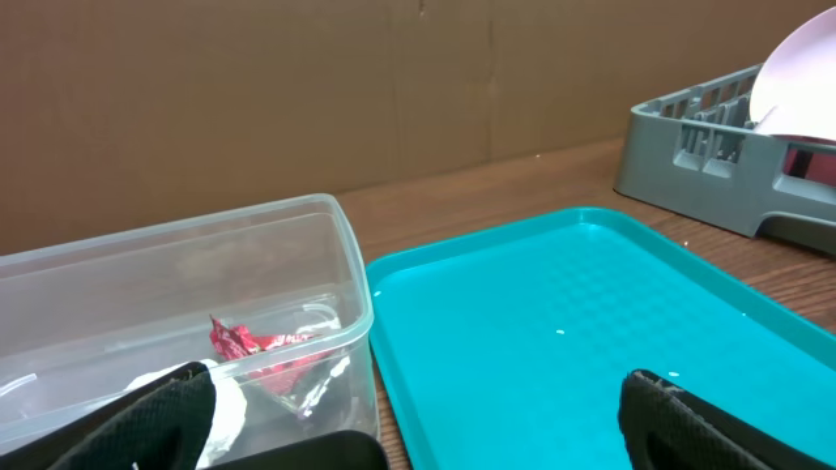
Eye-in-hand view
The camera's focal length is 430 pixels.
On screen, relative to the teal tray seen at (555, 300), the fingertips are lower.
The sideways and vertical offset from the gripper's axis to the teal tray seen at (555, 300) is 0.121 m to the right and 0.141 m down.
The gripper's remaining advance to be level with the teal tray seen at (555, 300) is 0.239 m.
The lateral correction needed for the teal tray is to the right.
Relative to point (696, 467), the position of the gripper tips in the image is higher.
